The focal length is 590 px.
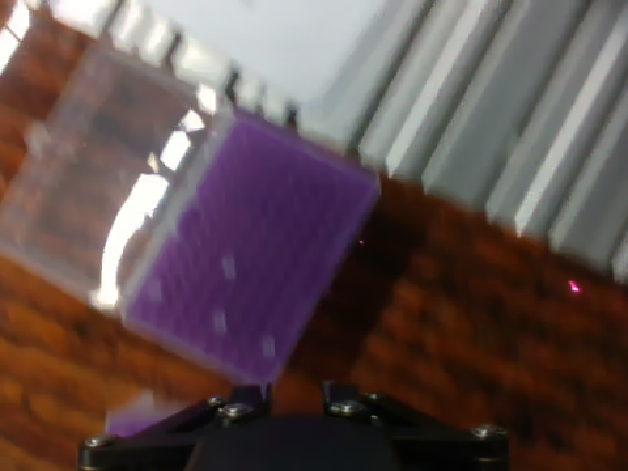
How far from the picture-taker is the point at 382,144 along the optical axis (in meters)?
0.34

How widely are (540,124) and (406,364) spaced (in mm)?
155

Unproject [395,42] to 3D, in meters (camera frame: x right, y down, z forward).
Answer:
(0.047, -0.110, 0.337)

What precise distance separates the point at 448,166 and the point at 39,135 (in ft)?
0.76

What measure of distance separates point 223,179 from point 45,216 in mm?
116

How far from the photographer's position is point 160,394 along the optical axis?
33.3 cm

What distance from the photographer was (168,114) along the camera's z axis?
1.091ft

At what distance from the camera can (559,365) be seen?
33.2cm

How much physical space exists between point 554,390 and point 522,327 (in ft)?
0.13

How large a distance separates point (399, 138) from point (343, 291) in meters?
0.09

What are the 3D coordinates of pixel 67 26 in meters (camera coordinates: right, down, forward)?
(-0.141, -0.120, 0.337)

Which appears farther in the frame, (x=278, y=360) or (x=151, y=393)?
(x=151, y=393)

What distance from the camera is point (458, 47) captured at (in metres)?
0.34

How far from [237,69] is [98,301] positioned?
0.15 metres

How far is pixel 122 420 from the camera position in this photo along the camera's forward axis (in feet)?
1.02

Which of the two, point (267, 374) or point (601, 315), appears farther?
point (601, 315)

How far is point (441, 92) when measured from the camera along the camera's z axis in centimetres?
33.7

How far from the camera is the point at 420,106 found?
337 millimetres

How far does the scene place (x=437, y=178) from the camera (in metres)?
0.34

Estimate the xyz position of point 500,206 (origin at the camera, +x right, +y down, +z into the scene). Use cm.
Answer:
(10.5, -1.7, 33.6)
